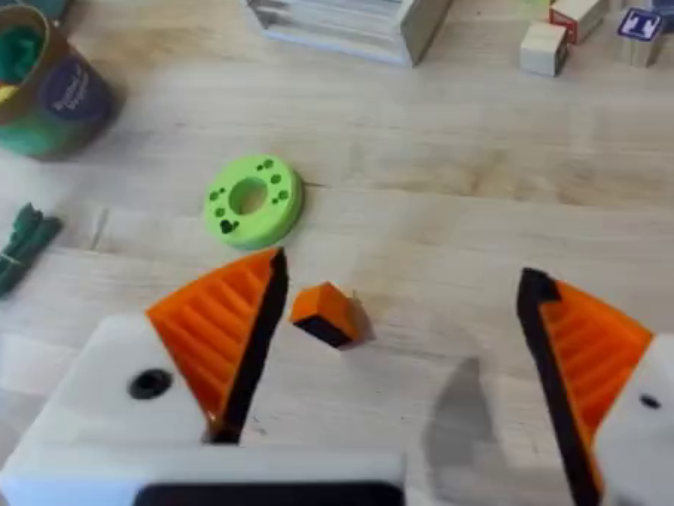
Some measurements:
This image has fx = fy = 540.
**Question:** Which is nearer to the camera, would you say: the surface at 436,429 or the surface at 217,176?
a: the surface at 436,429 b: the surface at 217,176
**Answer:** a

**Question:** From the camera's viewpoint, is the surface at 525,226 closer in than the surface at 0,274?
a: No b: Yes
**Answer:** b

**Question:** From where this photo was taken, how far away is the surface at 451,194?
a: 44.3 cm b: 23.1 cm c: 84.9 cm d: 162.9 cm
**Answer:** a

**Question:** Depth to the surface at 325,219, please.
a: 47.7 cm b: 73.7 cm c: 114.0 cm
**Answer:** a

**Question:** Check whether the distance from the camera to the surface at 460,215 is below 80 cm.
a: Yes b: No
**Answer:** a

